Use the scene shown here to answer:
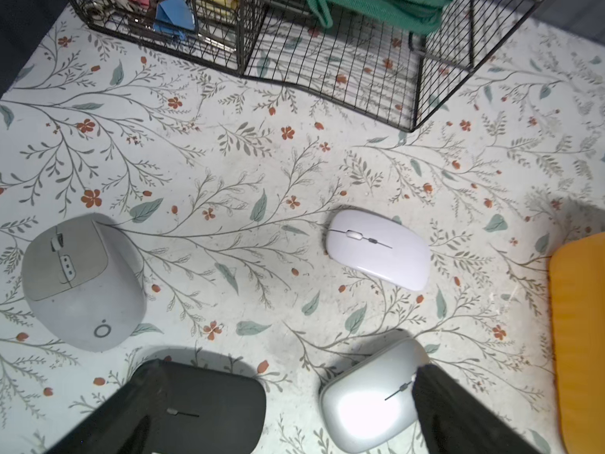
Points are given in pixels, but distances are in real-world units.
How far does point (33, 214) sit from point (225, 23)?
0.928 ft

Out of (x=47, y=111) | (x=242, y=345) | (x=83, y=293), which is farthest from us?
(x=47, y=111)

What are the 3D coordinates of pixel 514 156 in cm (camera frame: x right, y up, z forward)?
(27.2, 8.4, 35.7)

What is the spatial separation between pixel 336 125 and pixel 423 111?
4.78 inches

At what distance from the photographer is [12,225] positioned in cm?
22.1

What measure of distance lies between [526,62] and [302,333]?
0.491 m

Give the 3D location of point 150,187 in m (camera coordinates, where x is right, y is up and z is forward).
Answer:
(-0.151, 0.036, 0.254)

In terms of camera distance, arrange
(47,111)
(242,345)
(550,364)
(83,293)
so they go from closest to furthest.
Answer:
1. (83,293)
2. (242,345)
3. (47,111)
4. (550,364)

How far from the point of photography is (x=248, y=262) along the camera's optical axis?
0.832ft

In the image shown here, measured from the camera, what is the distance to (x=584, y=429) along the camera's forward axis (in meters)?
0.246

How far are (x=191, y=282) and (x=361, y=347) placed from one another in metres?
0.170

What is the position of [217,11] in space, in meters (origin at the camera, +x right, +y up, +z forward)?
(-0.104, 0.244, 0.315)

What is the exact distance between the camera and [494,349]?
0.279 meters

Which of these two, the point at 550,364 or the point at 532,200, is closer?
the point at 550,364

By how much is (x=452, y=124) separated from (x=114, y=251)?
1.325 ft

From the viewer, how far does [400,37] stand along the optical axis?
1.237 ft

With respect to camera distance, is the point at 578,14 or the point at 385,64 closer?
the point at 385,64

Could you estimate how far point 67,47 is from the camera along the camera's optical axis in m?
0.276

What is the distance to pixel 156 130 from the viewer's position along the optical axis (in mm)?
271

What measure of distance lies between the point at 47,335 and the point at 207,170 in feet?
0.623

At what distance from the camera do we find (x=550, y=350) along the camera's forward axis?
29.2 centimetres

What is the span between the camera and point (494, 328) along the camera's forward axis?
0.286 metres
